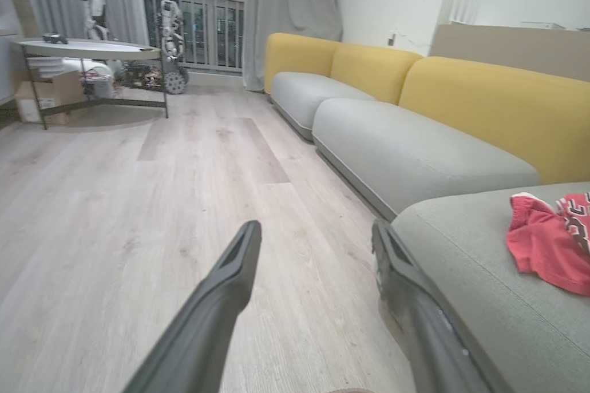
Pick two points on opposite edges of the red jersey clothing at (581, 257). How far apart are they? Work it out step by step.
Real size ≈ 17.2 cm
Edges: (580, 193), (582, 296)
Size in pixels = √((582 - 580)² + (296 - 193)²) = 103 px
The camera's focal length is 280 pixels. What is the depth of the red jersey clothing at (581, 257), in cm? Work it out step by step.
Distance from the camera = focal length × real size / size in pixels = 280 × 17.2 / 103 = 46.8 cm
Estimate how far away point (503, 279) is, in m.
0.468
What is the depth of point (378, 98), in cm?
214.4
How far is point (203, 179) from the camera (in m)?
1.321
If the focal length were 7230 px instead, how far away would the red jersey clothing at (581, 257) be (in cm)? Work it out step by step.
Distance from the camera = focal length × real size / size in pixels = 7230 × 17.2 / 103 = 1207.3 cm
